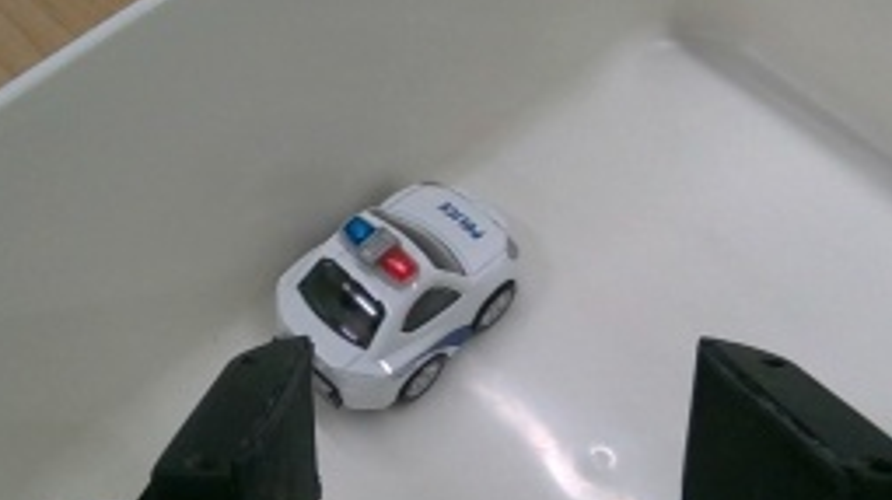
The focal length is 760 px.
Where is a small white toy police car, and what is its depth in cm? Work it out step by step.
Location: (404, 291)
Edges: (342, 222), (451, 355)
Size in the image = sqrt((451 - 342)^2 + (355 - 222)^2) = 172 px
Real size ≈ 4.2 cm
Distance = focal length * real size / size in the image = 760 * 4.2 / 172 = 18.6 cm
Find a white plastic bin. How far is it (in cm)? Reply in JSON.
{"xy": [47, 232], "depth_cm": 14.8}
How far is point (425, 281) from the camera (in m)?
0.177
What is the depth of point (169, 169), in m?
0.158
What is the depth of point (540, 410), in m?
0.196
